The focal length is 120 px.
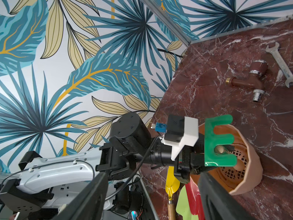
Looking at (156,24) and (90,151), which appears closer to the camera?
(90,151)

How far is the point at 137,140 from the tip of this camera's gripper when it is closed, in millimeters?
136

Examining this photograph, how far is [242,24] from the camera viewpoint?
454mm

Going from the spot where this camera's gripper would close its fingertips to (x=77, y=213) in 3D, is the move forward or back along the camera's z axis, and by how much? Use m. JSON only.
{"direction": "back", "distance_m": 0.032}

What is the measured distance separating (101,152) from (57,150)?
1.712 ft

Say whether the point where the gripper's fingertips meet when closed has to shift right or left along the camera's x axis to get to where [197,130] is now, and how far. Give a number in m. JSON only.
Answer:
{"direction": "right", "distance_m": 0.065}

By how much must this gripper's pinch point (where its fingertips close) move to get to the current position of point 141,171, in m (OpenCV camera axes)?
(-0.027, 0.236, 0.527)

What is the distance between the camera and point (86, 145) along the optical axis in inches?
28.05

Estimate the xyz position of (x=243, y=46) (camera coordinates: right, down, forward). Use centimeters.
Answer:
(34.1, -20.7, 41.1)

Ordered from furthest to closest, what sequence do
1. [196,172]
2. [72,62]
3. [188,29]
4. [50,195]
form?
[188,29]
[72,62]
[50,195]
[196,172]

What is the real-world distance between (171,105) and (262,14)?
44.4 centimetres

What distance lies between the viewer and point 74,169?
278 mm

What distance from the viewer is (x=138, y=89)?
729 mm

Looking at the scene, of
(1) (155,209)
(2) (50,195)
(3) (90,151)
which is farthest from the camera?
(1) (155,209)

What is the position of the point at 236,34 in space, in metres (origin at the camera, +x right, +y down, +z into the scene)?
(0.350, -0.272, 0.454)

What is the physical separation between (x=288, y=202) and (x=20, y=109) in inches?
35.27

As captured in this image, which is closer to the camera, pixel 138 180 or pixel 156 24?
pixel 138 180

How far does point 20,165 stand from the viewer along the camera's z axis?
309mm

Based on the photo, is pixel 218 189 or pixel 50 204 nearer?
pixel 218 189

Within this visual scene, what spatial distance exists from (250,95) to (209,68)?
21.2 centimetres

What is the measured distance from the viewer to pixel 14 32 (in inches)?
19.13

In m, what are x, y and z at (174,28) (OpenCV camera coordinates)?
(0.162, -0.427, 0.685)

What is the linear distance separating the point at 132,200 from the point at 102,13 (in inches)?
29.82

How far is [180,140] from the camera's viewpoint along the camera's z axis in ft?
0.579

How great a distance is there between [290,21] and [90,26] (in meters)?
0.708

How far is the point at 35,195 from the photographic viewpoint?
1.026ft

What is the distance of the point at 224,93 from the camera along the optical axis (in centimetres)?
40.7
